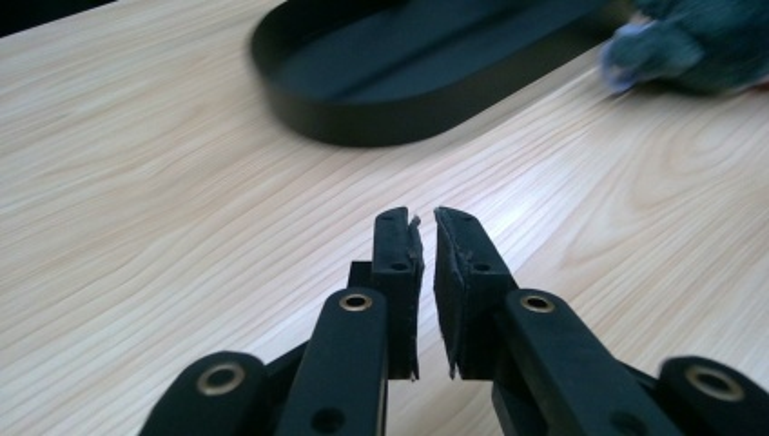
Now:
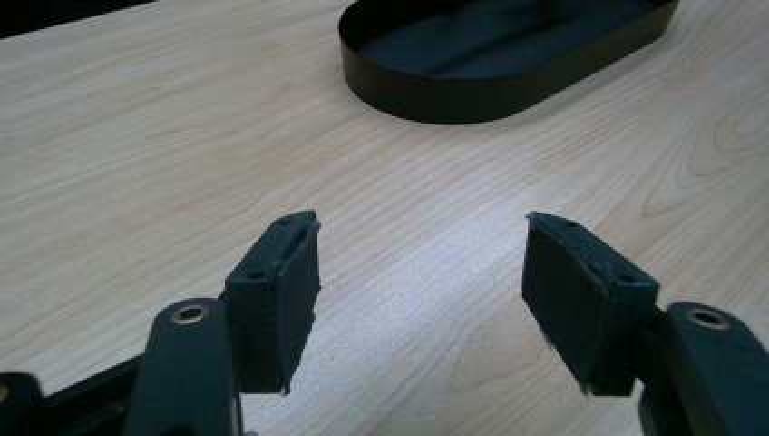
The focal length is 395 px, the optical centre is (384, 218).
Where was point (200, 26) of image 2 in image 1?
[128, 37]
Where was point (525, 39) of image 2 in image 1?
[469, 39]
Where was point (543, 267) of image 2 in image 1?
on the gripper
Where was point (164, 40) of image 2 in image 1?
[86, 56]
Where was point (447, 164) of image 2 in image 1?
[355, 200]
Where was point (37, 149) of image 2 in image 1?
out of view
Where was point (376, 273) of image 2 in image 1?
[249, 342]
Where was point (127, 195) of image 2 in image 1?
[4, 247]
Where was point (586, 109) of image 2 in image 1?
[525, 125]
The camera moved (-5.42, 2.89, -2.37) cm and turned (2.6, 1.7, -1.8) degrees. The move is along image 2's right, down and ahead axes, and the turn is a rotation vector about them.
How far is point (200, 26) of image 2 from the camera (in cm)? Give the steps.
Same point in image 1: (128, 37)
Lens distortion: small
Without the rotation = (128, 37) rotated by (-2.6, -1.7, 1.8) degrees = (122, 47)
Disparity in x = 122 - 200 = -78 px
Pixels from centre = 122 - 384 = -262 px
Depth = (focal length * move right - pixels from centre * move ahead) / disparity = (395 * (-5.42) - (-262) * (-2.37)) / (-78) = (-2140.9 - 620.94) / (-78) = -2761.84 / (-78) = 35.4 cm
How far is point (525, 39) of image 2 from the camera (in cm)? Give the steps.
Same point in image 1: (469, 39)
Lens distortion: small
Without the rotation = (469, 39) rotated by (-2.6, -1.7, 1.8) degrees = (460, 64)
Disparity in x = 460 - 525 = -65 px
Pixels from centre = 460 - 384 = 76 px
Depth = (focal length * move right - pixels from centre * move ahead) / disparity = (395 * (-5.42) - 76 * (-2.37)) / (-65) = (-2140.9 - (-180.12)) / (-65) = -1960.78 / (-65) = 30.2 cm
